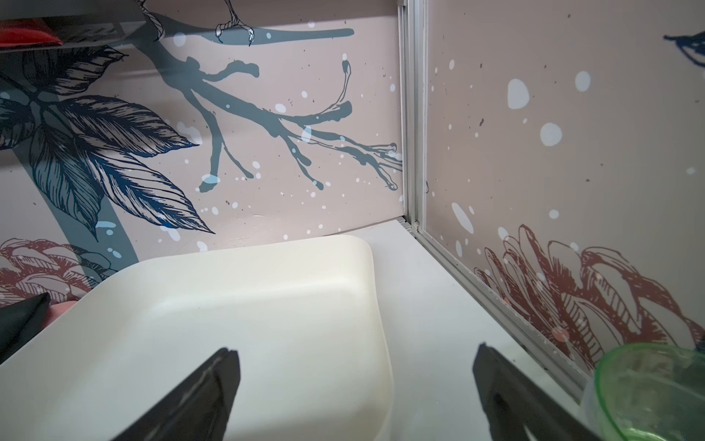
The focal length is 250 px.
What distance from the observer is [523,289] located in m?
0.35

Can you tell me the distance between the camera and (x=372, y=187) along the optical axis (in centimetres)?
58.0

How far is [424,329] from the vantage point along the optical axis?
0.31 meters

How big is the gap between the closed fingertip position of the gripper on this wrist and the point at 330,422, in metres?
0.19

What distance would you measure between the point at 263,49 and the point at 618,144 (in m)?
0.49

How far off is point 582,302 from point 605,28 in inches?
9.85

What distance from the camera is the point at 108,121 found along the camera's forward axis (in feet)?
1.33

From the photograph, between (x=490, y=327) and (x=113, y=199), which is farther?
(x=113, y=199)

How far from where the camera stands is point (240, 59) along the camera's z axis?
0.43 metres

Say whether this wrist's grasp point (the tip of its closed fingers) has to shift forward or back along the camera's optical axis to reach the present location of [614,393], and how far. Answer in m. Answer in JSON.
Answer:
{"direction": "forward", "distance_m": 0.048}

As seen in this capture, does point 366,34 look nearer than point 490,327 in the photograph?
No

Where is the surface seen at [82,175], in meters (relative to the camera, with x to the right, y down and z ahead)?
(-0.460, -0.067, 0.417)

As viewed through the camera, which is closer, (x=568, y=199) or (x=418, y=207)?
(x=568, y=199)

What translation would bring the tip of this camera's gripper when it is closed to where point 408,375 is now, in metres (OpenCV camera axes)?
(0.057, 0.104, 0.166)

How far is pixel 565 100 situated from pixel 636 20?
0.07 meters

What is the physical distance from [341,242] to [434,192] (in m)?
0.26

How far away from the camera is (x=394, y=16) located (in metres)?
0.47

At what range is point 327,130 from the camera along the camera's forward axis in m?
0.51

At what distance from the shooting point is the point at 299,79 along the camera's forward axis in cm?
46.4

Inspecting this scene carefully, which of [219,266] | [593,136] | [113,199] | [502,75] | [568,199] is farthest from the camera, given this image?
[113,199]

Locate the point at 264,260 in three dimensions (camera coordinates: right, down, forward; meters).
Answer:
(-0.136, 0.060, 0.376)

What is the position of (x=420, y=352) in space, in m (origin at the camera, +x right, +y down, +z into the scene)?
(0.076, 0.142, 0.282)

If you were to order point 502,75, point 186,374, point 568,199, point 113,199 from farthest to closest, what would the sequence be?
point 113,199 → point 502,75 → point 186,374 → point 568,199

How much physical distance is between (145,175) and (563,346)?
68.9 cm

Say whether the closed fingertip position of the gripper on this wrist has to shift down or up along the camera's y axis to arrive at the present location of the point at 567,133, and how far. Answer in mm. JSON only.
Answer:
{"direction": "up", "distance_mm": 131}

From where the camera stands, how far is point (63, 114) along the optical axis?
1.261ft

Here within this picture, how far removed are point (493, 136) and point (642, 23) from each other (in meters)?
0.16
